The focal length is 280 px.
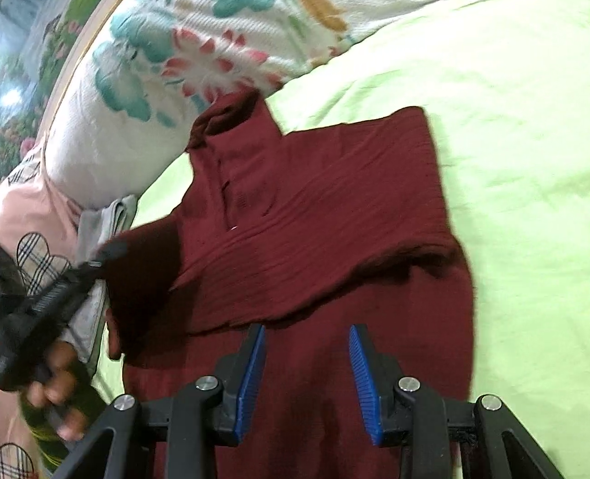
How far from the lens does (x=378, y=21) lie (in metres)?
0.358

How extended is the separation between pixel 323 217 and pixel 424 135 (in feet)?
0.395

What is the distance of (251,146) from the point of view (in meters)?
0.395

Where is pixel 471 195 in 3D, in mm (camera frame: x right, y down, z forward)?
(121, -32, 165)

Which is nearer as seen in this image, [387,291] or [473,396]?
[473,396]

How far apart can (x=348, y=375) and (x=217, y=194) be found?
12.89 inches

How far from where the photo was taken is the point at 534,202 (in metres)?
0.128

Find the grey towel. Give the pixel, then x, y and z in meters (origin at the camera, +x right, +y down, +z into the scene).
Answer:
(101, 227), at (-0.526, -0.040, 0.635)

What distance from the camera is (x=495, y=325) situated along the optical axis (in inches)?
4.51

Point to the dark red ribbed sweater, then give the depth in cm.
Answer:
(332, 214), 25.5 cm

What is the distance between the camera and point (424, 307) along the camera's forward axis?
0.469ft

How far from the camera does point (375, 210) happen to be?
0.213 meters

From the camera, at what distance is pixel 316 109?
1.155 ft

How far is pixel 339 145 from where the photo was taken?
297 millimetres

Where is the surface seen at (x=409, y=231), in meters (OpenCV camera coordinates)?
(0.072, -0.006, 0.167)

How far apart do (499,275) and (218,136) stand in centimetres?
45.1

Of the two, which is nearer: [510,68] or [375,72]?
[510,68]

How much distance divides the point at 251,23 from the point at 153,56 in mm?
192

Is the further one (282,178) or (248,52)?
(248,52)
